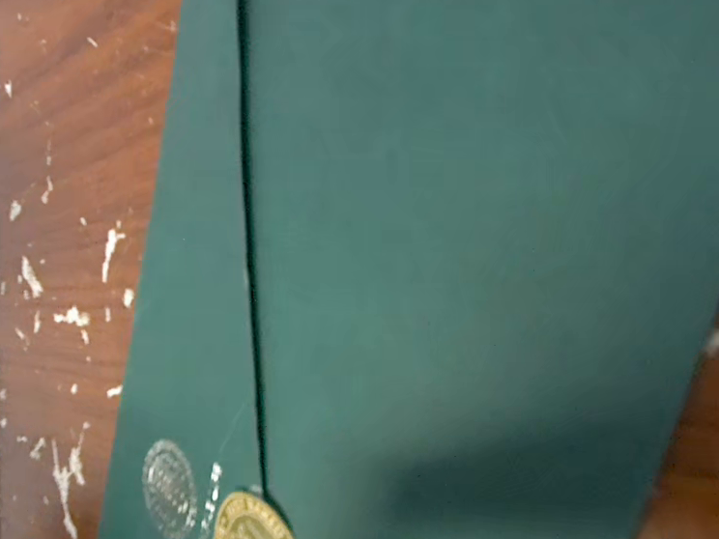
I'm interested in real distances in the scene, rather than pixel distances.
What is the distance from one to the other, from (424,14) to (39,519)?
16.8 cm

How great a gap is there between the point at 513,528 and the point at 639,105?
5.3cm

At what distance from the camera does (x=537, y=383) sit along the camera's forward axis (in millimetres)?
88

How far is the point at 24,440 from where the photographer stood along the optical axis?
186 mm

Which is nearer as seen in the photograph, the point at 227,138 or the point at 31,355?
the point at 227,138

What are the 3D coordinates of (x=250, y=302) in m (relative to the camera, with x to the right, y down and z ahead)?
(-0.021, 0.006, 0.121)

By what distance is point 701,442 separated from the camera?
0.257 ft

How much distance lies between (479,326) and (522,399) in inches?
0.42

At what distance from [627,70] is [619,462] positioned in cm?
4.4

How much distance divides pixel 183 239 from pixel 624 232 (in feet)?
0.285

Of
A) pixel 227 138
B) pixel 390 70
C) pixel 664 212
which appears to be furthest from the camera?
pixel 227 138

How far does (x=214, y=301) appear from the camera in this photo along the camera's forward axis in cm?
12.8

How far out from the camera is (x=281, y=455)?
0.116 metres

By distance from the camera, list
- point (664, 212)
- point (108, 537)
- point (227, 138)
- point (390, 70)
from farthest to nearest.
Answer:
point (108, 537), point (227, 138), point (390, 70), point (664, 212)

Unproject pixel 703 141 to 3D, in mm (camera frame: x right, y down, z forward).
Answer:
(38, -13, 78)

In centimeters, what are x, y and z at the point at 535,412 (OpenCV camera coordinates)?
(2.3, 1.8, 8.8)

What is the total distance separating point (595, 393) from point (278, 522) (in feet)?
0.199

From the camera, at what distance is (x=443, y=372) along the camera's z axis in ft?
0.317

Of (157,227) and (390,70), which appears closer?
(390,70)

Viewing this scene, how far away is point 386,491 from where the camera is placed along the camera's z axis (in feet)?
0.334

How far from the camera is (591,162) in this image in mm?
85

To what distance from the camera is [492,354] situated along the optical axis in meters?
0.092

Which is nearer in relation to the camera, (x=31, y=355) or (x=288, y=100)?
(x=288, y=100)
